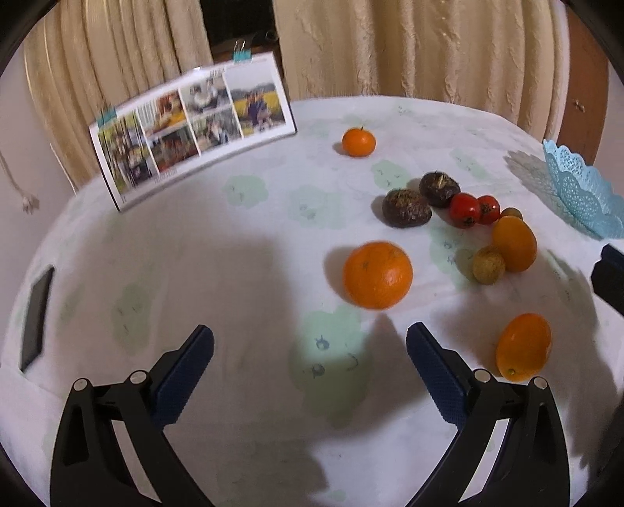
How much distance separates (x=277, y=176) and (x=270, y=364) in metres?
0.196

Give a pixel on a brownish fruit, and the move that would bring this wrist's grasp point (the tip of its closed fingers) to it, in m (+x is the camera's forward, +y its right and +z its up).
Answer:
[488, 264], offset (-0.006, 0.116, 0.030)

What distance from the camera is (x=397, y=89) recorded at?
0.527 m

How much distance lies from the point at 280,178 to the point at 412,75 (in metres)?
0.557

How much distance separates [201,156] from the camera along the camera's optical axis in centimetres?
28.8

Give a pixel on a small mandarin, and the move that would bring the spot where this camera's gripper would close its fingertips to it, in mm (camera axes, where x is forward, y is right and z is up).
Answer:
(359,141), offset (114, 56, 165)

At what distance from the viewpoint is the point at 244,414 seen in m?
0.103

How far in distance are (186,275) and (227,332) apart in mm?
65

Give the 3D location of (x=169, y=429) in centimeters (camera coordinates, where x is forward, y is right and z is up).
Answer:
(9.5, -8.2, -10.0)

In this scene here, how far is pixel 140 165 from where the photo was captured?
0.825 feet

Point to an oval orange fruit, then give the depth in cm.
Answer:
(515, 243), 12.3 cm

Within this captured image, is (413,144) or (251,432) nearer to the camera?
(251,432)

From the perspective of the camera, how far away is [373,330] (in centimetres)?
12.8

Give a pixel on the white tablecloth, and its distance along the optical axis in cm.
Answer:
(234, 273), 16.6 cm

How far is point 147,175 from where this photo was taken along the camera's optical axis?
0.261 meters

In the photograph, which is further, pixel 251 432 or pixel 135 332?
pixel 135 332

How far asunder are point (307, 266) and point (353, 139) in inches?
6.67

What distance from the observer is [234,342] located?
131 millimetres

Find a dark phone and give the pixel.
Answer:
[37,318]

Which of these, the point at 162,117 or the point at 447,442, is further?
the point at 162,117

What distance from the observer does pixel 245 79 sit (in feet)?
0.860

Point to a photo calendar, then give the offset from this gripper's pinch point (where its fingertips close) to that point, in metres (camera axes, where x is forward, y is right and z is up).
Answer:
(191,129), offset (0.134, -0.161, 0.209)

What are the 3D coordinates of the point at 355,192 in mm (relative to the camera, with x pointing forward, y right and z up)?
(214, 42, 59)
